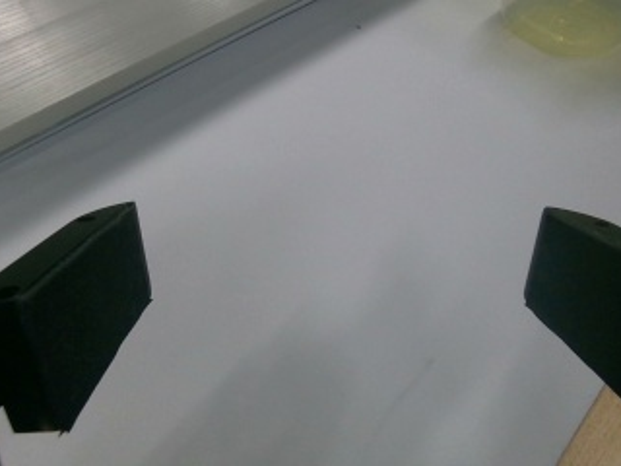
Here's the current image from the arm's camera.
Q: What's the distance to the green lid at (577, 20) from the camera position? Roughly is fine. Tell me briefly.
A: Its depth is about 268mm.
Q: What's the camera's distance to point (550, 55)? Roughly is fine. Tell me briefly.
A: The depth is 248mm.
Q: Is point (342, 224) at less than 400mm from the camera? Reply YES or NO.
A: YES
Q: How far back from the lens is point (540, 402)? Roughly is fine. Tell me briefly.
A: 136mm or so.
